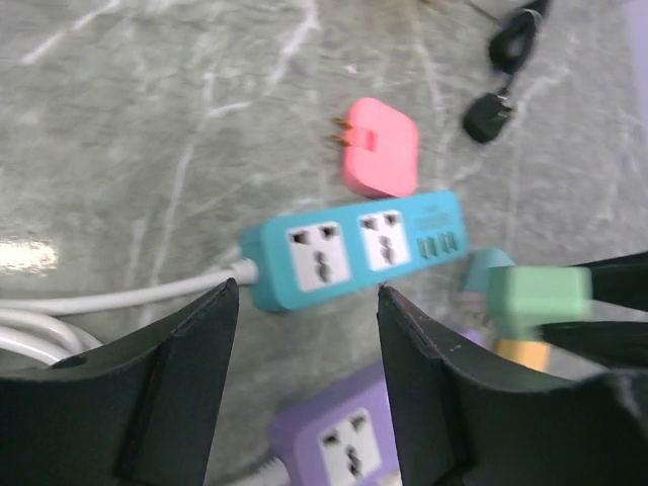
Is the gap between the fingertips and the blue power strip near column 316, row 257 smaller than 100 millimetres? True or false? true
